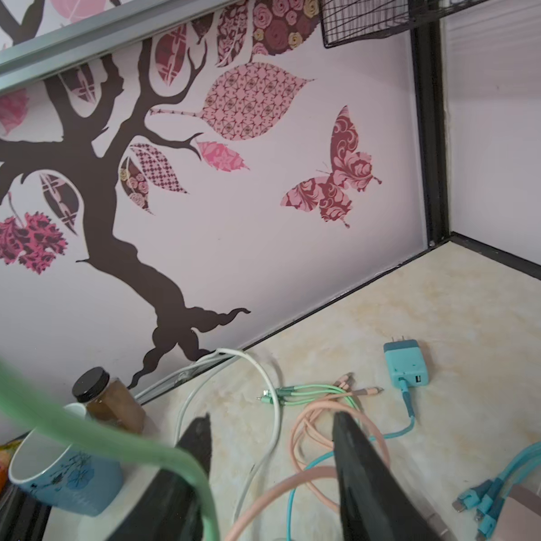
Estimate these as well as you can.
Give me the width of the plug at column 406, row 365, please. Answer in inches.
1.7in
